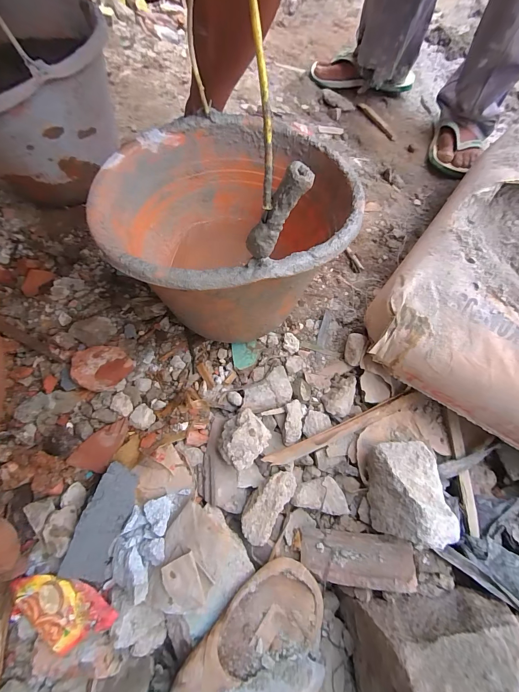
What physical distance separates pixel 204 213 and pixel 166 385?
0.870 ft

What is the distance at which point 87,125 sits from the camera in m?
0.468

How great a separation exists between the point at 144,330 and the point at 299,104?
0.689 m

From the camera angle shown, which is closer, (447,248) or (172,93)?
(447,248)

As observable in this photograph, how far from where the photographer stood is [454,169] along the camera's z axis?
69.8 cm

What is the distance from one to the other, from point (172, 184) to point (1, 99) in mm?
204

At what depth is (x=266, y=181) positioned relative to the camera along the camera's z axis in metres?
0.218

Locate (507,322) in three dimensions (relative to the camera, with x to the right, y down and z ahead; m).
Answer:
(0.300, -0.028, 0.379)

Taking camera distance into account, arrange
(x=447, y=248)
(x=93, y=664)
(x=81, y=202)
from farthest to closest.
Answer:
(x=81, y=202)
(x=447, y=248)
(x=93, y=664)

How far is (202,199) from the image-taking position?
0.458 metres

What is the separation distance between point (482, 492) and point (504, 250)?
0.419m

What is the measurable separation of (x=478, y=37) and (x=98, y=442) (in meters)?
0.962

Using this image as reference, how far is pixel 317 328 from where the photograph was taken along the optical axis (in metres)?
0.508

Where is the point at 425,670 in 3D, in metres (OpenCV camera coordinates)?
(0.150, 0.293, 0.283)

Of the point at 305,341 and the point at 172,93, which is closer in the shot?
the point at 305,341

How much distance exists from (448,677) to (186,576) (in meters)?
0.261

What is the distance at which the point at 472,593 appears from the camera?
14.61 inches

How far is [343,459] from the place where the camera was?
1.474 ft

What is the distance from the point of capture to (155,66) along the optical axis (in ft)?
2.428

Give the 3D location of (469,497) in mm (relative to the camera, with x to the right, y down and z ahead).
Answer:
(286, 205, 426)

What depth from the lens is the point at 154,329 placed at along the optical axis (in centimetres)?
50.0

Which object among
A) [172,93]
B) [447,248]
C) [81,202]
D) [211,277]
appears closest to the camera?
[211,277]

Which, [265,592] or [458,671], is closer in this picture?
[458,671]
